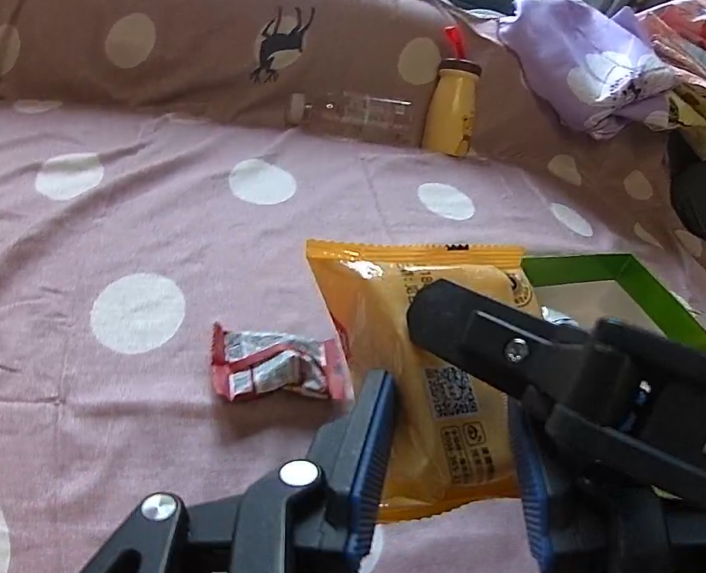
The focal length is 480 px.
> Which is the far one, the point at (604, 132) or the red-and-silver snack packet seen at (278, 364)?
point at (604, 132)
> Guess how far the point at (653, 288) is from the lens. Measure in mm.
371
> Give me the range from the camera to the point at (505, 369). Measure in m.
0.092
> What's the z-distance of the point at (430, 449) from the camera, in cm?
11.5
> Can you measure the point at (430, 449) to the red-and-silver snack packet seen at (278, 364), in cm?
16.6
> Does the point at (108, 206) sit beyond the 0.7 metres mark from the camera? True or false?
False.
